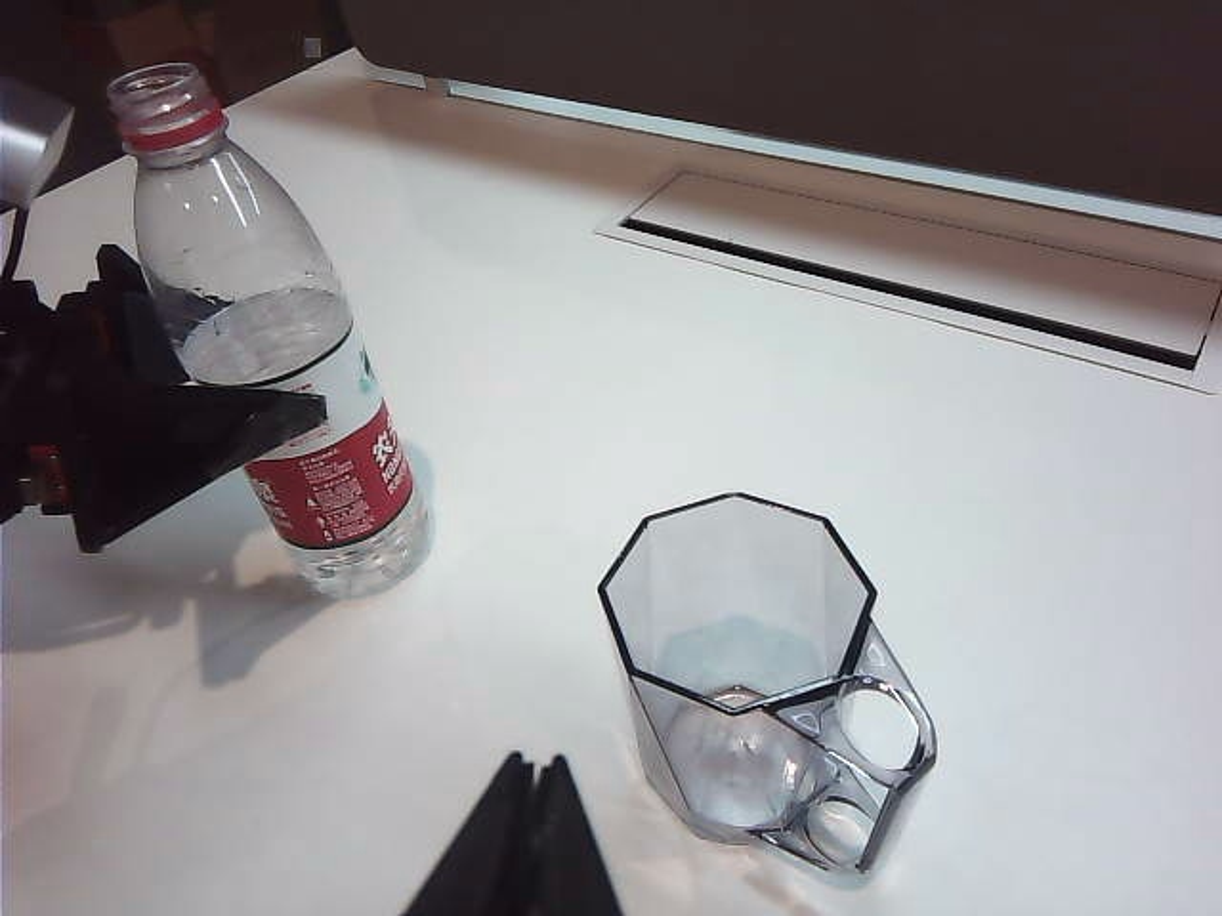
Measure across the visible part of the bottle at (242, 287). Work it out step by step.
Actual size: about 22.7 cm
Opposite edges: (135, 72), (390, 582)
Size in pixels = sqrt((390 - 135)^2 + (582 - 72)^2) = 570 px
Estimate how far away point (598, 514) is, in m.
0.428
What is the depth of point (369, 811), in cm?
32.7
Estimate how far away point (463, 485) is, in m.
0.452
